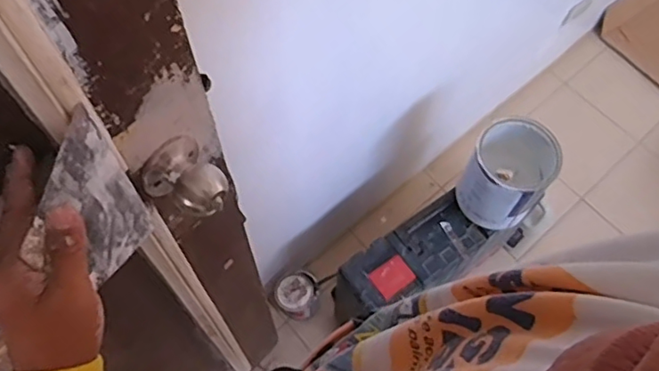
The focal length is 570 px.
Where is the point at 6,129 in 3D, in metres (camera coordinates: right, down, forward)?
(-0.224, -0.039, 0.407)

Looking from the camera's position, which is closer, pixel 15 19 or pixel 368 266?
pixel 15 19

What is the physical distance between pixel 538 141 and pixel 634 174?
3.156 ft

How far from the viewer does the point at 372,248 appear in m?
1.29

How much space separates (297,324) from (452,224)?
1.814 ft

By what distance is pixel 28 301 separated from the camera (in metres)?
0.36

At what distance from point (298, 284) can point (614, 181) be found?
3.848 ft

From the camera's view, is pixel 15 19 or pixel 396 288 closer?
pixel 15 19

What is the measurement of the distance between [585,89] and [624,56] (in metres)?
0.23

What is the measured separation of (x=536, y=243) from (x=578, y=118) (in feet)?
1.76

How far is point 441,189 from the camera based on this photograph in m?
1.88

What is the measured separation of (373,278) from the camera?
1.26 m

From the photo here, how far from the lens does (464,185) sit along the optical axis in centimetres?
129.6

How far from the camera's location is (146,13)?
1.359ft

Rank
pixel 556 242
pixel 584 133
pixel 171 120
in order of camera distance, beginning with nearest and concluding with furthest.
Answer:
1. pixel 171 120
2. pixel 556 242
3. pixel 584 133

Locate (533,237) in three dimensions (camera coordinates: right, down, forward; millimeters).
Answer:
(676, 174, 1871)

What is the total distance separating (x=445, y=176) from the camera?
74.47 inches

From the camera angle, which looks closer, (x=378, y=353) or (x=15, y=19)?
(x=15, y=19)

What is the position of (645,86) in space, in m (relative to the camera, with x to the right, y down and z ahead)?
(1.179, -0.368, 2.094)

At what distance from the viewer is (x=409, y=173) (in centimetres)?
186.0

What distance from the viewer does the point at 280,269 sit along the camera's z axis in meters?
1.62

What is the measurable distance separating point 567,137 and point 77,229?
6.352 feet

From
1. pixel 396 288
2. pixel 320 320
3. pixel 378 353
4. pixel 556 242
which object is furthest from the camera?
pixel 556 242
